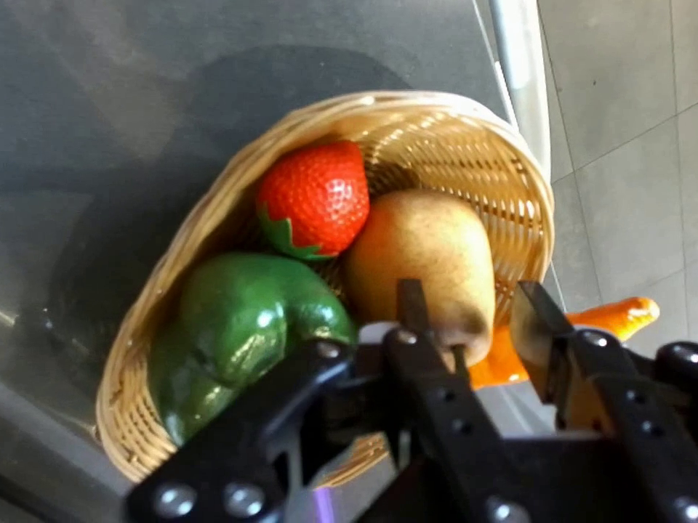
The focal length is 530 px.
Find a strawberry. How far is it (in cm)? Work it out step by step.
Pixel: (318, 195)
Edges: (257, 213), (369, 194)
Span in the image = sqrt((369 - 257)**2 + (213 - 194)**2) = 114 px
True span ~ 4.2 cm
Distance from the camera = focal length * true span / span in the image = 530 * 4.2 / 114 = 19.5 cm
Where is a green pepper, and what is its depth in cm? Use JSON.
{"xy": [238, 327], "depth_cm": 17.5}
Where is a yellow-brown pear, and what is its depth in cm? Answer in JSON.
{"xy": [423, 243], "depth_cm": 19.6}
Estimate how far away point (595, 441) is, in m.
0.096
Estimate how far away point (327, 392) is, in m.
0.109
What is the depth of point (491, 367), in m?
0.219
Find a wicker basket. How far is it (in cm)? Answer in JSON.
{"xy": [515, 181], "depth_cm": 20.5}
